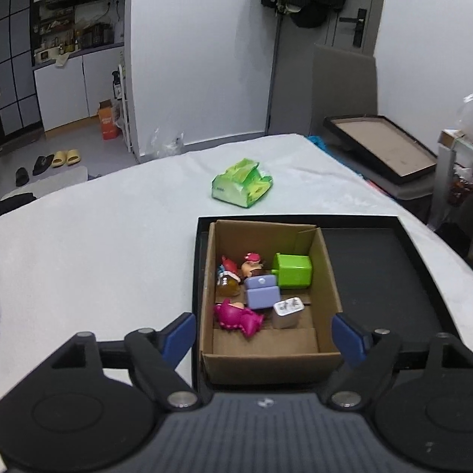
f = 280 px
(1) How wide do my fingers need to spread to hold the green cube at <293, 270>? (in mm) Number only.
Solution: 58
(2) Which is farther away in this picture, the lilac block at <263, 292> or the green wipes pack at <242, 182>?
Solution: green wipes pack
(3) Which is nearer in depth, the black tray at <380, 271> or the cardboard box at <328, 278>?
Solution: cardboard box
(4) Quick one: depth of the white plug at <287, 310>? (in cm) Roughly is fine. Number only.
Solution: 35
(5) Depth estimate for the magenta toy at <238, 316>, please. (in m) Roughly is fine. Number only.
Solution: 0.35
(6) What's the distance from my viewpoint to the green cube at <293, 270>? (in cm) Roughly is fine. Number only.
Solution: 39
